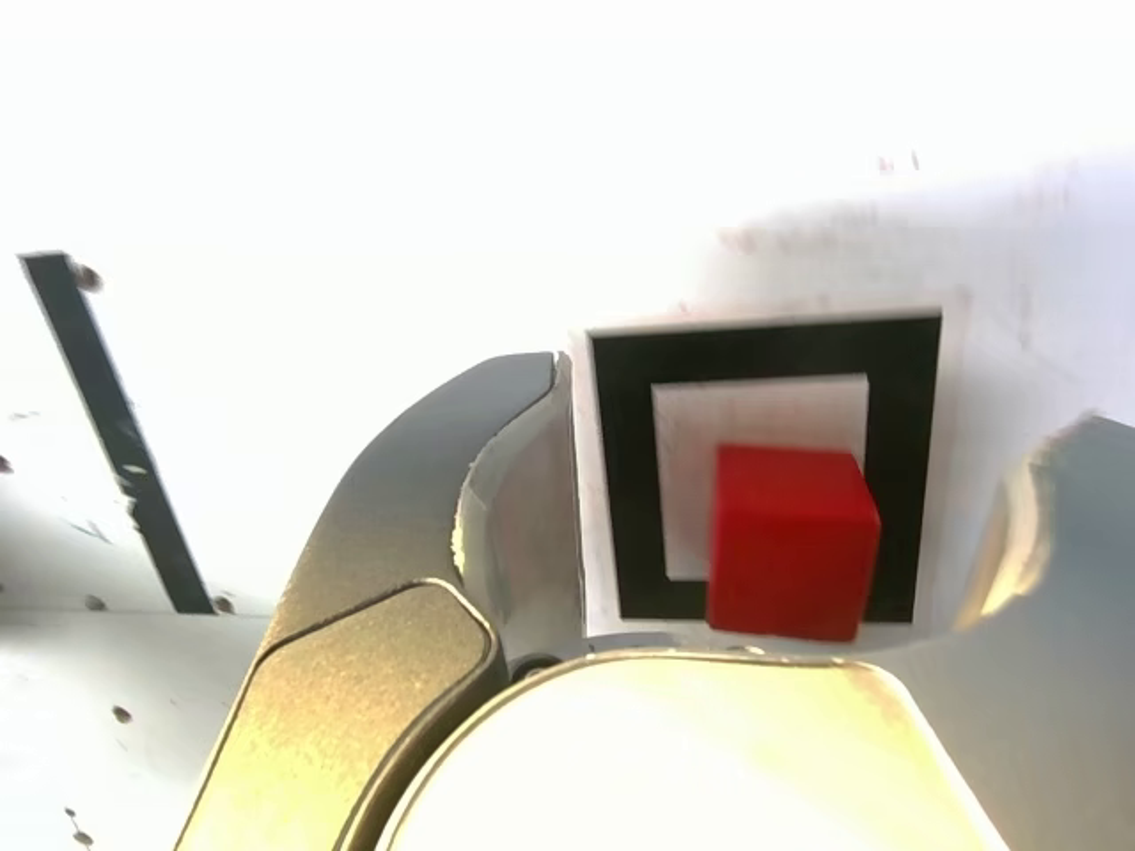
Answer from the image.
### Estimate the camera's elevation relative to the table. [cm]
19.8cm.

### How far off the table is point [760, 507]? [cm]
3.7cm.

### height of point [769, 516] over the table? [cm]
3.9cm.

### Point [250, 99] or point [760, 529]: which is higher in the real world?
Point [760, 529].

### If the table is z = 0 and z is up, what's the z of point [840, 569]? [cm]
3.9cm.

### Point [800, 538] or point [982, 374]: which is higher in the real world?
Point [800, 538].

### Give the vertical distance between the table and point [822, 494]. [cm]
2.7cm.

